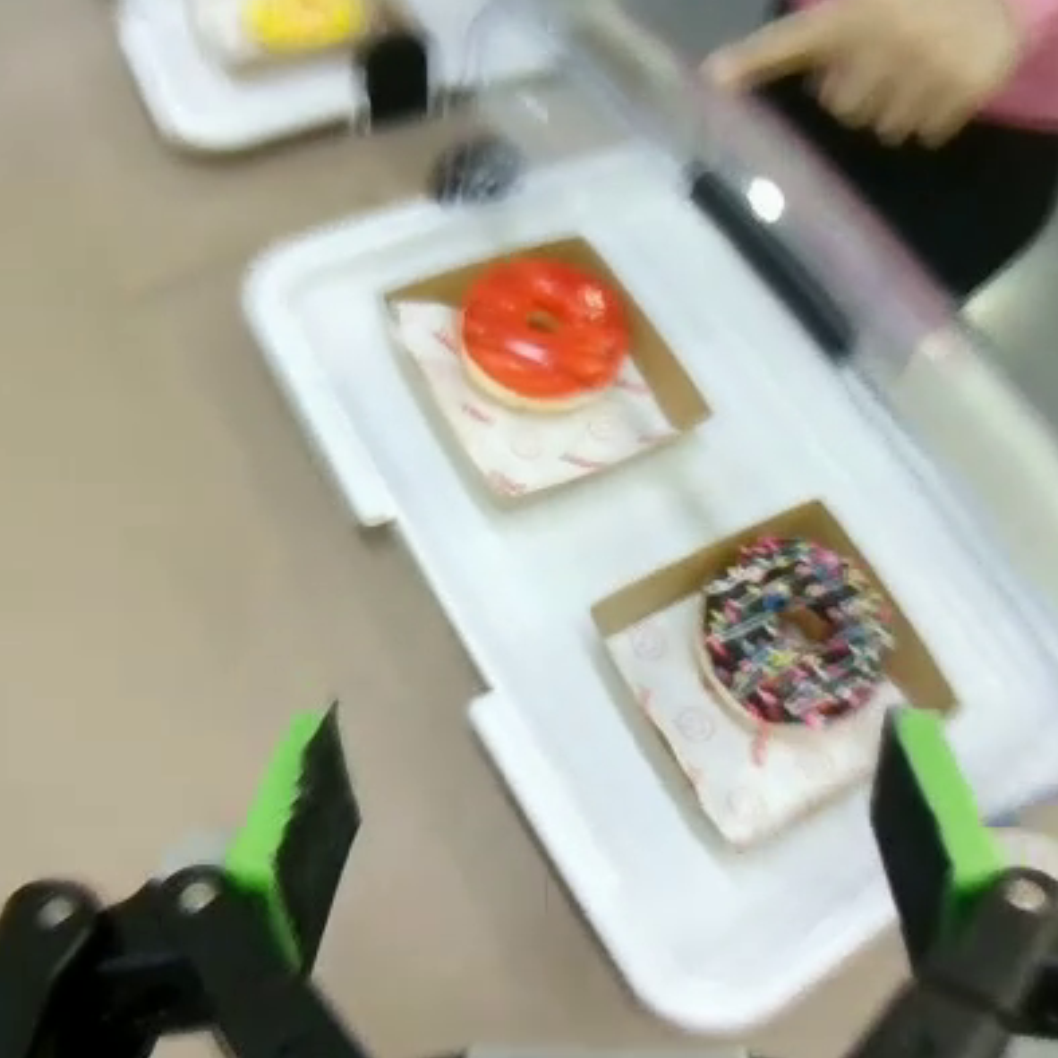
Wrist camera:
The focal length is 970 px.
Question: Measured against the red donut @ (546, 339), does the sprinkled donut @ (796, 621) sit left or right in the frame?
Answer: right

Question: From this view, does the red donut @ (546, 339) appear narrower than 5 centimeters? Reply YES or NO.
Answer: NO

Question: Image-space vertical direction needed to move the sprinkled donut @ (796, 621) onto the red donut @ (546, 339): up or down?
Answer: up

